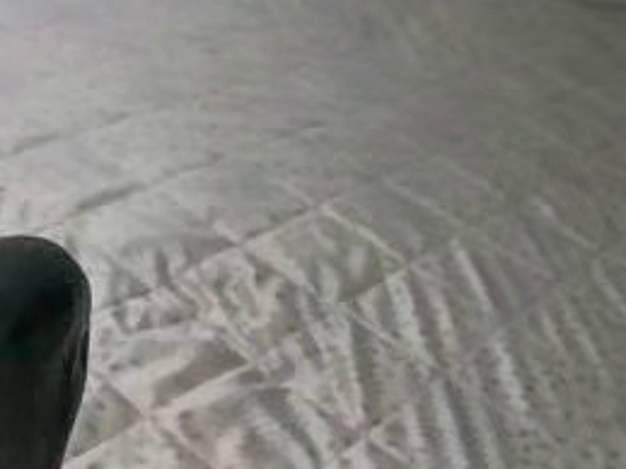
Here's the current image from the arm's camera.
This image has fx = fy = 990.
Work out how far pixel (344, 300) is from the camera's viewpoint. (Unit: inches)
~28.1 in.
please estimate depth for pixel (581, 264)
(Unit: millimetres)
~840 mm.
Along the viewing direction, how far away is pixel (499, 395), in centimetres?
~67.0 cm.
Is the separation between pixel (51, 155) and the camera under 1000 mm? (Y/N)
Y.
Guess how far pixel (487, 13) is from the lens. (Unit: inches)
~51.7 in.
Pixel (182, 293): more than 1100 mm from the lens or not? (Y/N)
N.
